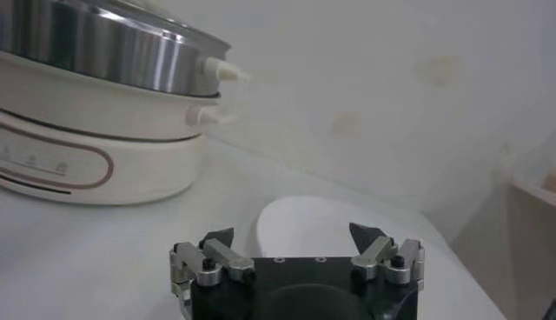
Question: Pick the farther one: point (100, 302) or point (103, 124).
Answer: point (103, 124)

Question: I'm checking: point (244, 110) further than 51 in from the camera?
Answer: no

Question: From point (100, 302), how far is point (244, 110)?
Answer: 21.8 in

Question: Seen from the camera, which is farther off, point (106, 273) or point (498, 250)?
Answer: point (498, 250)

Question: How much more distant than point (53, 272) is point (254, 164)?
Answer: 16.4 in

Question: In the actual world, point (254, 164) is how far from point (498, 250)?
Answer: 25.0 in

